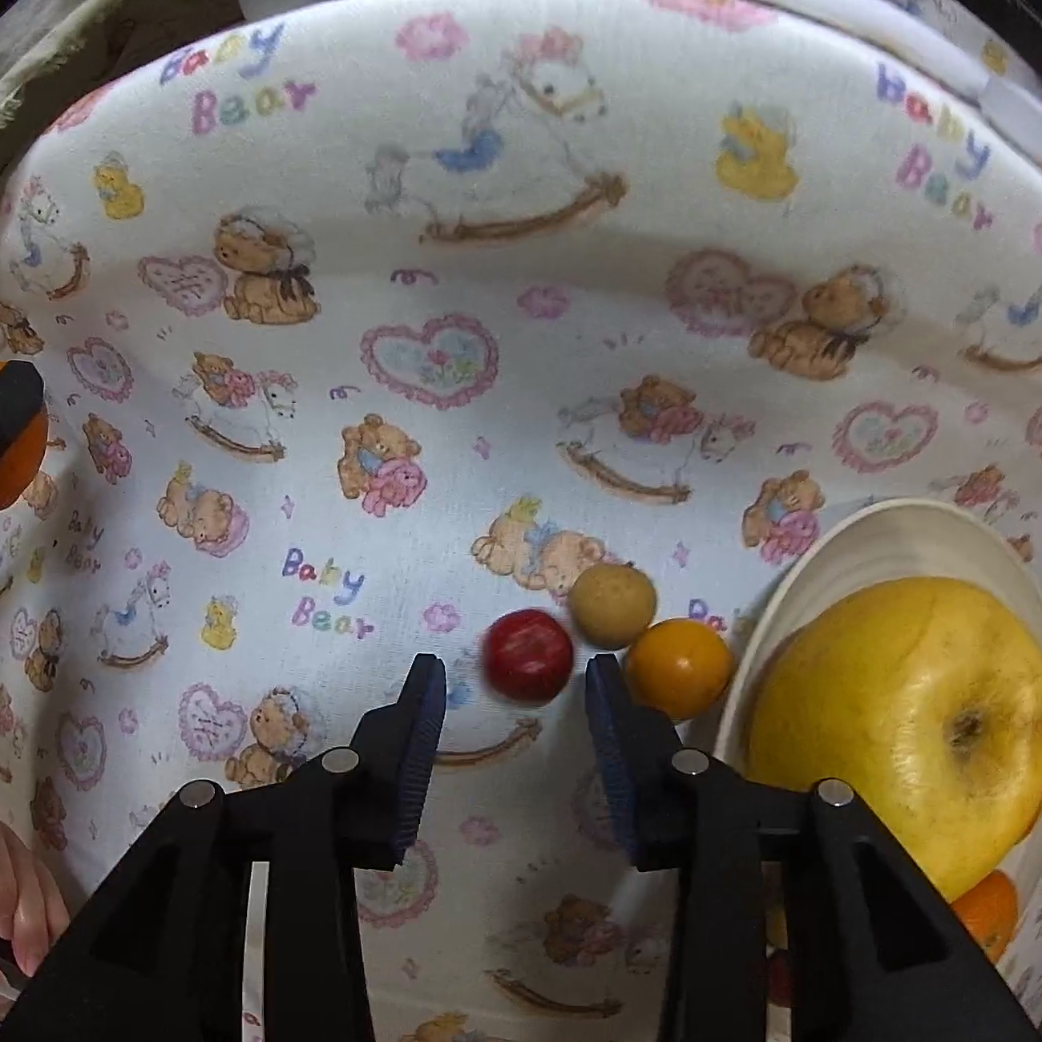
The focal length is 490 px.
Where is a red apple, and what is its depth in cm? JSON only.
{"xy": [528, 652], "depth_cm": 11.5}
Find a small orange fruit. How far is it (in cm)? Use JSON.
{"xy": [680, 667], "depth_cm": 11.2}
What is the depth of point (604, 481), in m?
0.142
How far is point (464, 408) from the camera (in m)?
0.137
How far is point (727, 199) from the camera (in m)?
0.079
